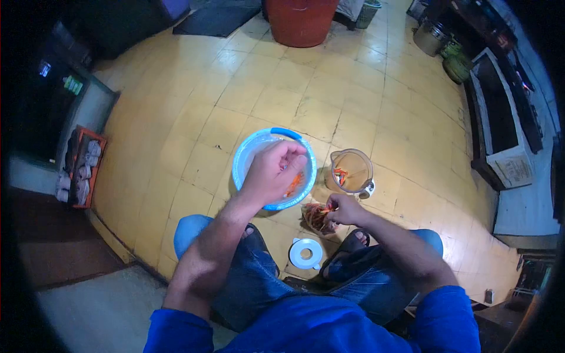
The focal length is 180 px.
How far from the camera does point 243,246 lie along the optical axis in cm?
39.6

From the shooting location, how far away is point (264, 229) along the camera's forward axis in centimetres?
72.7

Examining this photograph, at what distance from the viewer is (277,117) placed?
79.6 centimetres

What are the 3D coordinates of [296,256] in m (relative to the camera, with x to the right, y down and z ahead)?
(0.033, 0.321, 0.692)

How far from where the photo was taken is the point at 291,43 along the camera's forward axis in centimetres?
81.1

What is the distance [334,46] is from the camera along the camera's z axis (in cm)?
85.5

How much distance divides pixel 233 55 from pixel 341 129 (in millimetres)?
738

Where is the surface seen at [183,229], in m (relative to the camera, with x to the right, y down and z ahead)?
(-0.224, 0.111, 0.330)

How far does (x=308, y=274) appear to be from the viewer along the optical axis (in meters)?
0.695

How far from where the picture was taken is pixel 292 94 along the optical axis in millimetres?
814

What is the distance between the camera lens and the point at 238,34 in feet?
2.810

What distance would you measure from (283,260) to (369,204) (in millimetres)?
453

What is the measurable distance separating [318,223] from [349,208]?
10.39 inches

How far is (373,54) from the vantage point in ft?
2.823

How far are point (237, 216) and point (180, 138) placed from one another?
0.719m

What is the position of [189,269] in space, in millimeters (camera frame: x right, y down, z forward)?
(-171, 159, 249)

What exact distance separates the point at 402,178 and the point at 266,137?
2.193 feet

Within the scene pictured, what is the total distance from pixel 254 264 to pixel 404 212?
734mm
